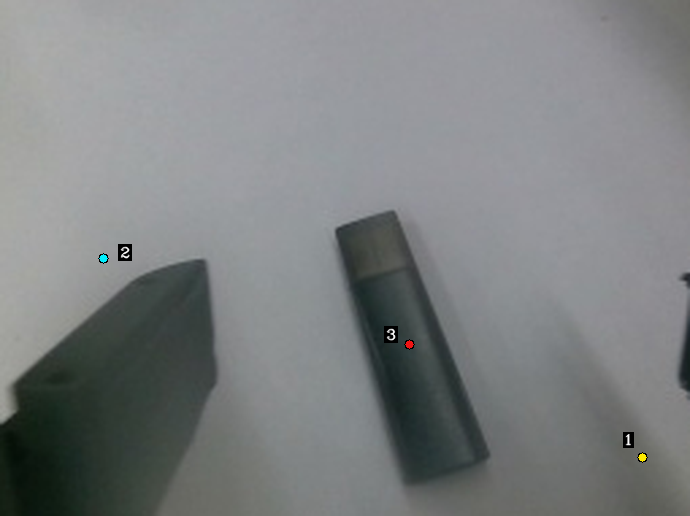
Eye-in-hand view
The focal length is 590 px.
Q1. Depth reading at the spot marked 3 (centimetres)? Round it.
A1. 13 cm or so.

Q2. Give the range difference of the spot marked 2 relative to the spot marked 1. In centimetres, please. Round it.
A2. I'd say 4 cm.

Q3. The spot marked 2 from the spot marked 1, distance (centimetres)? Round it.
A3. 14 cm or so.

